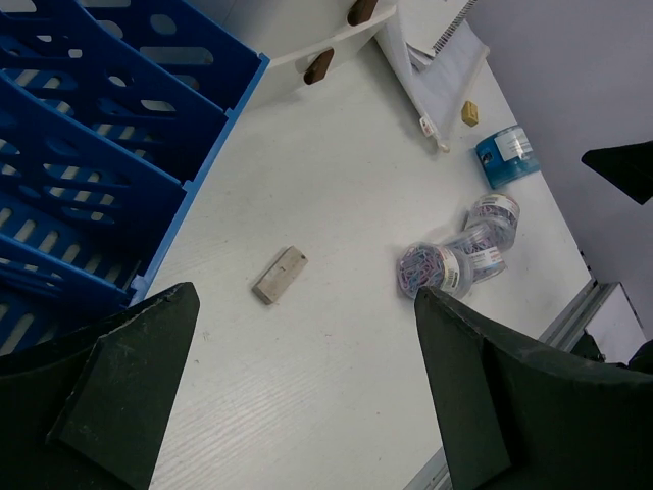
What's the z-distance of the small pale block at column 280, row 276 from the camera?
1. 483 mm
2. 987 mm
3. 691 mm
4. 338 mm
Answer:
4.
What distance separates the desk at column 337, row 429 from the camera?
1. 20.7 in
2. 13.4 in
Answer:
2.
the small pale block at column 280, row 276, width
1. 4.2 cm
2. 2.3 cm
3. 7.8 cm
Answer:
2.
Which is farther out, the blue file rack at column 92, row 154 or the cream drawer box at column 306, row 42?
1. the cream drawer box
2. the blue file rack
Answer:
1.
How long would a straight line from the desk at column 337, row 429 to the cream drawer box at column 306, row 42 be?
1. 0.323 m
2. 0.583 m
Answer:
1.
